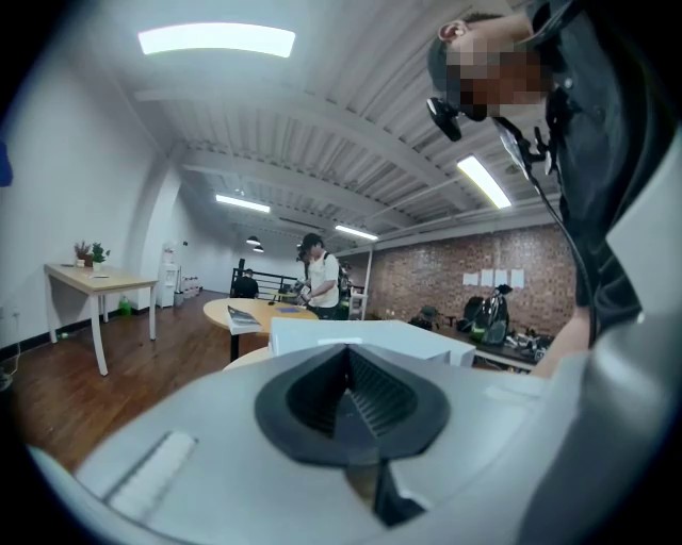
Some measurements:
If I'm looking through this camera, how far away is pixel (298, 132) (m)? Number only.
1.64
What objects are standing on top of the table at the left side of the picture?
Potted plants
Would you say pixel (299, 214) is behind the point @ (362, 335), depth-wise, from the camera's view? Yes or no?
yes
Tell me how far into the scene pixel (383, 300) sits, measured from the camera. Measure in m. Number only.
4.40
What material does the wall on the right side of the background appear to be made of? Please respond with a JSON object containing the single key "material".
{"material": "brick"}
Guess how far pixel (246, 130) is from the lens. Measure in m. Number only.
1.55
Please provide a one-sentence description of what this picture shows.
A wide-angle view from a gripper shows an indoor workspace with tables, several people and a dark-clothed person leaning in close to the camera.
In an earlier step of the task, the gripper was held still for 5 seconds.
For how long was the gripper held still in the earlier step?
5 seconds
